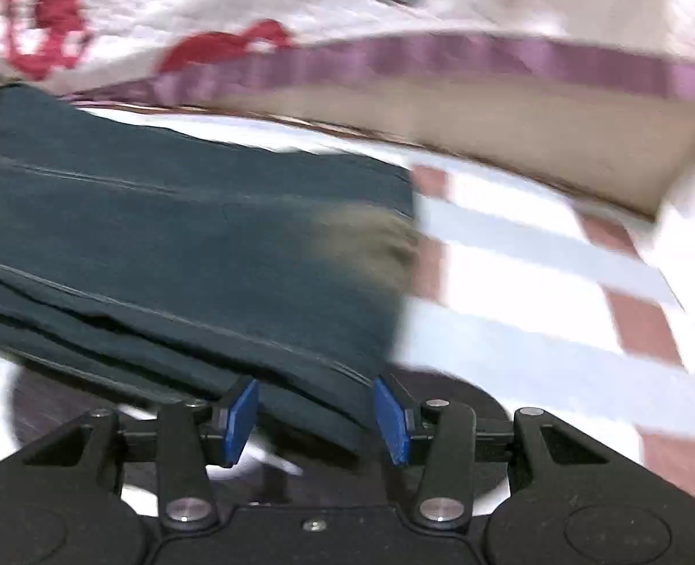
Operator: Am I right that the point at (212, 106) is closer to the camera than the point at (414, 166), or not?
Robot: No
Operator: If you measured from the camera, would the point at (389, 392) or the checked bedsheet seen at (539, 293) be closer? Tell me briefly.
Robot: That's the point at (389, 392).
Operator: Estimate depth: the point at (554, 8). Tell me briefly.
Robot: It's 31.5 centimetres away.
Operator: The checked bedsheet seen at (539, 293) to the point at (559, 29), how far? Tell me briefly.
Robot: Roughly 26.1 centimetres.
Operator: Range to the point at (607, 87)? Tell me briefly.
Robot: Its depth is about 33.6 centimetres.
Operator: Estimate how far from the lens the point at (559, 29) is. Tell me briefly.
Robot: Close to 32.6 centimetres.
